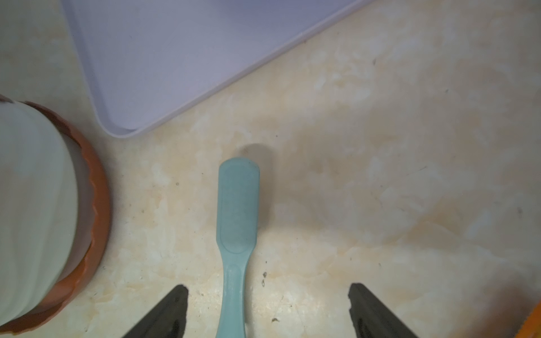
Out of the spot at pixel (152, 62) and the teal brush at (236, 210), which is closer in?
The teal brush at (236, 210).
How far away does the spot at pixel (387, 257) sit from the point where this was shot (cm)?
14.6 cm.
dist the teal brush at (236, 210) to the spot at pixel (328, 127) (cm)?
9.8 cm.
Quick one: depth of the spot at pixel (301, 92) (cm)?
16.2 cm.
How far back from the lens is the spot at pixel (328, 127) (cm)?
15.7 cm.
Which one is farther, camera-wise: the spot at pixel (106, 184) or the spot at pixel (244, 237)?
The spot at pixel (106, 184).
